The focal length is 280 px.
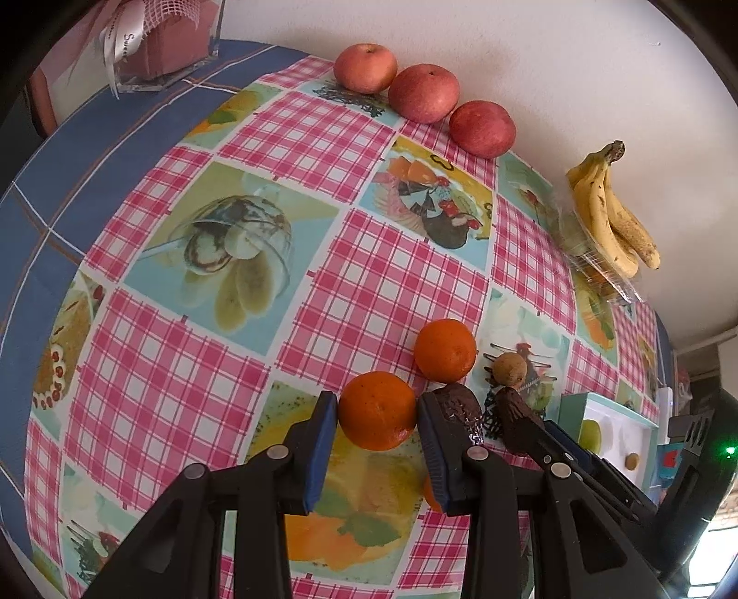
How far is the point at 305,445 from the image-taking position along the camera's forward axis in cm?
7.7

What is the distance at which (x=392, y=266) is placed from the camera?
193mm

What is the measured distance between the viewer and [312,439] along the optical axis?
79mm

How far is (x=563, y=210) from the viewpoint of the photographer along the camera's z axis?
0.247 meters

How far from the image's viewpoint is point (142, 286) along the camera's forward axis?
0.438ft

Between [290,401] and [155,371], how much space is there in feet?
0.278

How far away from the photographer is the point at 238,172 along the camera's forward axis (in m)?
0.173

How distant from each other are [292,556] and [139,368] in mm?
144

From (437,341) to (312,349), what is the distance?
72mm

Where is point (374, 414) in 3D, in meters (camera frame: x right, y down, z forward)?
(0.000, 0.034, 0.104)

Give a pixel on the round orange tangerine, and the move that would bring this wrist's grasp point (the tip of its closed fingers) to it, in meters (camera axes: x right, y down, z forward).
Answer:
(377,410), offset (0.002, -0.002, -0.026)

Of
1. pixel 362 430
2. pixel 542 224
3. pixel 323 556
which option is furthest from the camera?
pixel 542 224

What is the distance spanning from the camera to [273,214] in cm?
17.4

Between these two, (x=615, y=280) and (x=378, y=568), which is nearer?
(x=378, y=568)

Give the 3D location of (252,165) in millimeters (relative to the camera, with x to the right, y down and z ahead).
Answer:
(-92, -121, 177)

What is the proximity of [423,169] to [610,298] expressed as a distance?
303 millimetres

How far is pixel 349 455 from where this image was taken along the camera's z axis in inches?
5.99

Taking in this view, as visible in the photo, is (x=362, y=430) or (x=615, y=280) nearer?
(x=362, y=430)
